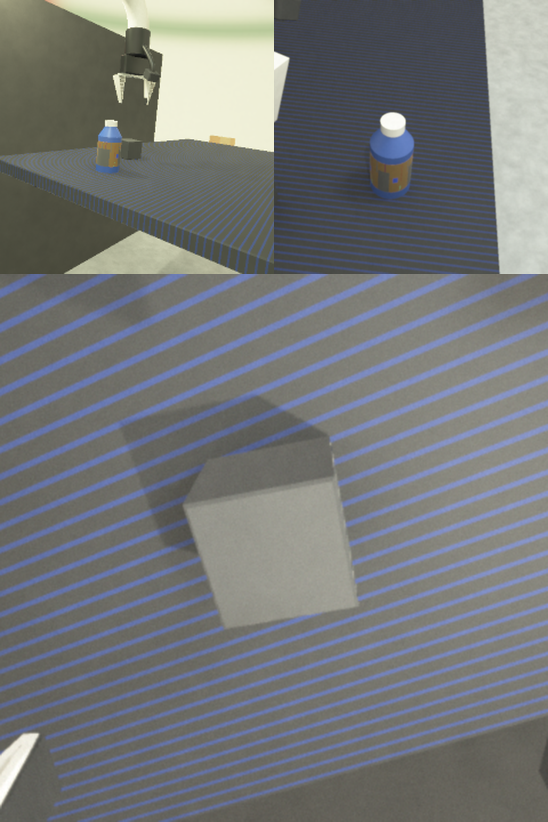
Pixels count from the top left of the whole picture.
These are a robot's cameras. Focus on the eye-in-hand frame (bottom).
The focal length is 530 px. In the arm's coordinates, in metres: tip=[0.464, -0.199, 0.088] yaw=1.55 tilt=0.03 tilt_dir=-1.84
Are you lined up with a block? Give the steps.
Block: at (273, 534)
Going straight down, the gripper lands at: (305, 505)
Error right in the picture ≈ -0.013 m
Error up in the picture ≈ -0.011 m
Picture right, in the arm's axes = (cos(yaw), sin(yaw)) = (cos(1.55), sin(1.55)) = (0.021, 1.000)
Picture up, in the arm's axes = (-sin(yaw), cos(yaw)) = (-1.000, 0.021)
Move = error right × picture right + error up × picture up = -0.013 × (0.021, 1.000) + (-0.011) × (-1.000, 0.021) = (0.011, -0.013) m
New position = tip + move = (0.464, -0.199) + (0.011, -0.013) = (0.475, -0.212) m
Distance to move = √(0.011² + (-0.013)²) = 0.017 m
Lined up (within 0.02 m)? 0.017 < 0.02, so yes
